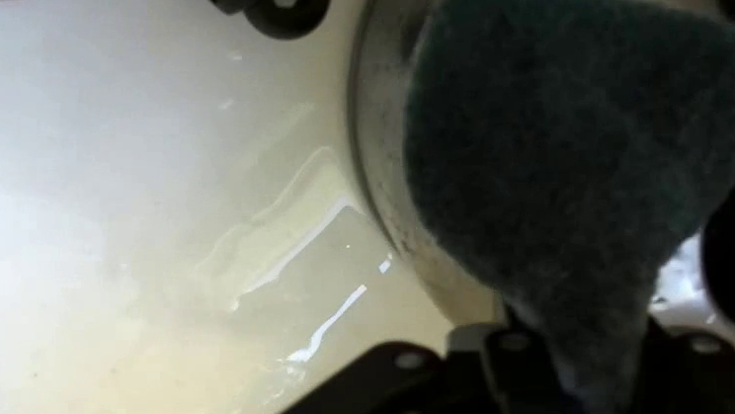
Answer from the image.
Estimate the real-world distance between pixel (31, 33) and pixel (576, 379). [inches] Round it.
Approximately 8 inches.

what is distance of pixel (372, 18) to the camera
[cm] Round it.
The camera is 25 centimetres from pixel (372, 18).

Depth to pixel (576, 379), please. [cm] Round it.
Roughly 12 centimetres from the viewpoint.

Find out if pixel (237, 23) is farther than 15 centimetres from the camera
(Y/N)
Y

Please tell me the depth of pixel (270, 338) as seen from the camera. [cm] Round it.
It's roughly 29 centimetres from the lens.

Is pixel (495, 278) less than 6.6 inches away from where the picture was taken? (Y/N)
Y

